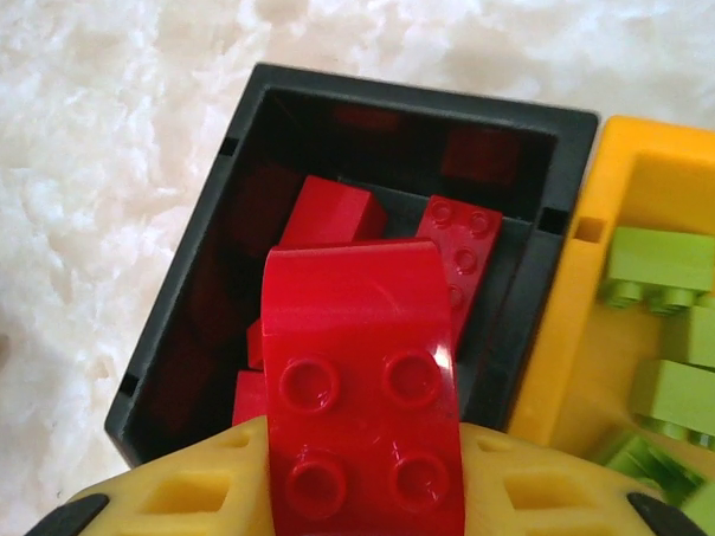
the black bin at (188, 301) z distance from camera ... 164 mm
range to the held brick at (360, 407) ... 74 mm
the spot at pixel (31, 464)-to-spot at pixel (64, 133) depth gap ... 55 mm
deeper object, the spot at pixel (218, 47) vs the yellow bin at (573, 324) ... the spot at pixel (218, 47)
